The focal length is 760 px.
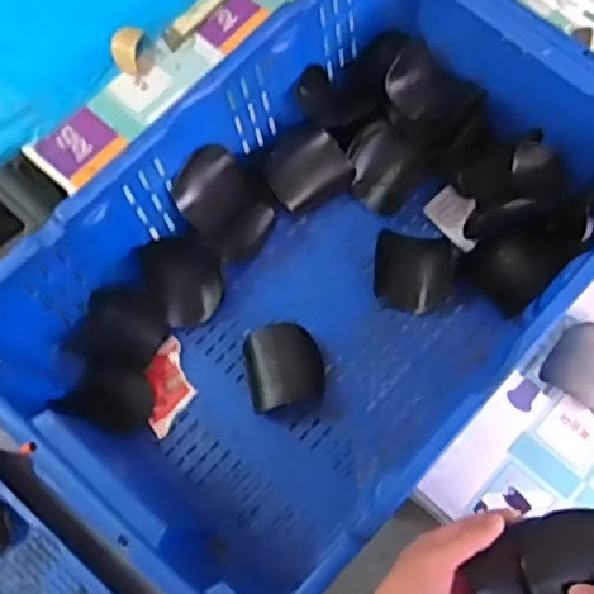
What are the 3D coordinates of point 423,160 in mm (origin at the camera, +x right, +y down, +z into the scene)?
(154, -164, 910)

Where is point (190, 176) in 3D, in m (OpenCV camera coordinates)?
(-0.120, -0.137, 0.892)

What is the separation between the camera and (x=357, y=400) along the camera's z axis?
0.84m

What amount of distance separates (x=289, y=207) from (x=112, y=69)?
32.8 centimetres

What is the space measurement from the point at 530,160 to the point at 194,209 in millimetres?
387

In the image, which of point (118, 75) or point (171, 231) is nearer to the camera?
point (171, 231)

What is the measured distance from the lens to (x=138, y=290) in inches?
34.12

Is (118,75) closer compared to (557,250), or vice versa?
(557,250)

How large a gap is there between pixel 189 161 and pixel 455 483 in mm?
473

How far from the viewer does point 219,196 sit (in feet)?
2.94

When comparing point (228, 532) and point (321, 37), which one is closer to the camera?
point (228, 532)

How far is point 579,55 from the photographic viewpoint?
795 millimetres

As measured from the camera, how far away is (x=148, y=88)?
1.03 m

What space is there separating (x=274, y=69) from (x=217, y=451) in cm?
43.4

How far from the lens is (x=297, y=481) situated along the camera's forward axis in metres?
0.82

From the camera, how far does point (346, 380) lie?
2.805 ft

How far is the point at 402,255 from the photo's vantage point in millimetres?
869

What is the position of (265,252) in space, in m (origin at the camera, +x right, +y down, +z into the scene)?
(-0.036, -0.052, 0.911)

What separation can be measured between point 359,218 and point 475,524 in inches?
16.50

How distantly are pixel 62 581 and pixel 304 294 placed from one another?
1.03 meters

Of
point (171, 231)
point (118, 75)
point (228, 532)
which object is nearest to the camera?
point (228, 532)

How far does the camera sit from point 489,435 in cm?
83.3

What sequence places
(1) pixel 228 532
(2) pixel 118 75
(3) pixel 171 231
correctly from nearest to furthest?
1. (1) pixel 228 532
2. (3) pixel 171 231
3. (2) pixel 118 75
